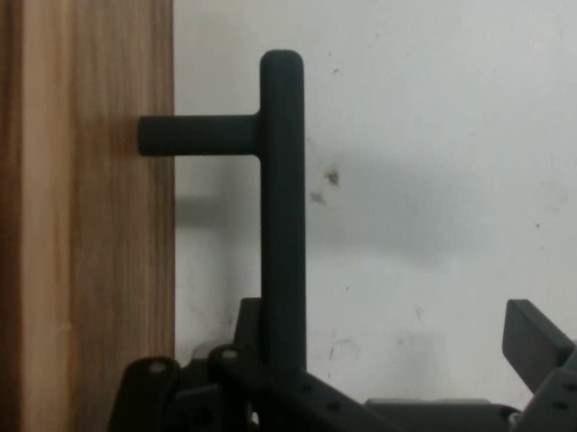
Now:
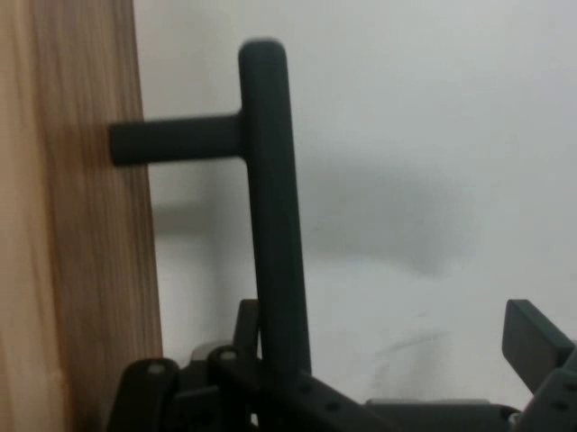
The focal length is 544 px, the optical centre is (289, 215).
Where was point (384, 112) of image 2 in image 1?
out of view
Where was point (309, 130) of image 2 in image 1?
[533, 123]
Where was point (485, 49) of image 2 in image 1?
out of view
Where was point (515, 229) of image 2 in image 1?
out of view
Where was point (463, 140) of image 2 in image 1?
out of view
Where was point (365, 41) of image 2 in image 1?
out of view
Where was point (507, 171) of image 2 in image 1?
out of view
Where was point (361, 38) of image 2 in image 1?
out of view
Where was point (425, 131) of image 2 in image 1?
out of view
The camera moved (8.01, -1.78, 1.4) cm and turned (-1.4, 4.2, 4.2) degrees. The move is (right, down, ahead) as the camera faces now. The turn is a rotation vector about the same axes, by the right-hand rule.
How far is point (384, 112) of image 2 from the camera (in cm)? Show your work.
Same point in image 1: out of view, so can't triangulate
Estimated depth ≈ 24.5 cm
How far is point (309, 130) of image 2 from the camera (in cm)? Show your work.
Same point in image 1: (533, 123)
Lens distortion: small
Corrected for the turn = (533, 123) rotated by (1.4, -4.2, -4.2) degrees = (480, 96)
Shift in x = 480 − 309 = 171 px
Pixels from centre = 480 − 289 = 191 px
Depth = (focal length × move right − pixels from centre × move ahead) ÷ shift = (544 × 8.01 − 191 × 1.4) ÷ 171 = (4357.44 − 267.4) ÷ 171 = 4090.04 ÷ 171 = 23.9 cm
